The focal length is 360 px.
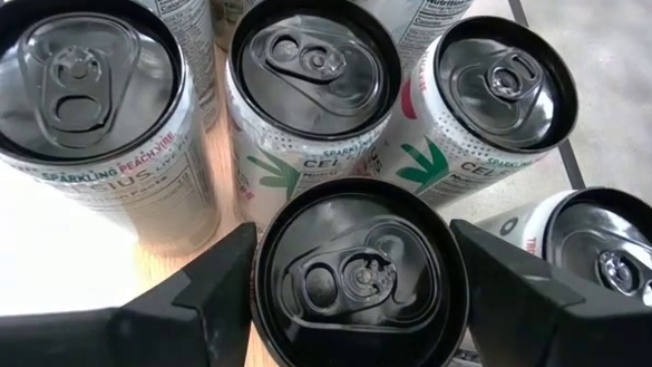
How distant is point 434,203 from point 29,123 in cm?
15.0

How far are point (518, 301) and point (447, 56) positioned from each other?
88 mm

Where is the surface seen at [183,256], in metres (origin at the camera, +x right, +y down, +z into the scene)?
(-0.090, 0.046, 0.225)

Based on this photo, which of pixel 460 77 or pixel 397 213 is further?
pixel 460 77

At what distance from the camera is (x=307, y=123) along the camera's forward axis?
108mm

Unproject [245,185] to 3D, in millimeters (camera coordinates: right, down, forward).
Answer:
(-35, 1, 158)

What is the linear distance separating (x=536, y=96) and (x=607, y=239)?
52 mm

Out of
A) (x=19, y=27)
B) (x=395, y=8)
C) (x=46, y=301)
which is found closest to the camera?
(x=19, y=27)

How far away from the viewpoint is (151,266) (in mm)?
225

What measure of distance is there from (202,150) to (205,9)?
7.7 cm

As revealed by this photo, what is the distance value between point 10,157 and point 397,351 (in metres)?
0.10

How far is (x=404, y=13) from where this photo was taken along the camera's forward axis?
0.17m

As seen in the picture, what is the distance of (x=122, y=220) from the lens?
0.437 ft

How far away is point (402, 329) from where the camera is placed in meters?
0.09

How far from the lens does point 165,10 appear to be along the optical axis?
0.14 m

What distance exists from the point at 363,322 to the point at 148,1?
138mm

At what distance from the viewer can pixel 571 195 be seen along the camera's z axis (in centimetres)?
11.8

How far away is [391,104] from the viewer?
113mm

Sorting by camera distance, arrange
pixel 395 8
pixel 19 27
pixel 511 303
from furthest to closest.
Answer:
1. pixel 395 8
2. pixel 19 27
3. pixel 511 303

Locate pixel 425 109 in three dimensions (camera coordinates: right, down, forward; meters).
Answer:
(0.034, -0.025, 0.125)

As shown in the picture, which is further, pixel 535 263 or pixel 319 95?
pixel 319 95

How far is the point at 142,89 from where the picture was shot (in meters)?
0.10

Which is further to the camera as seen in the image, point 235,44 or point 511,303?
point 235,44
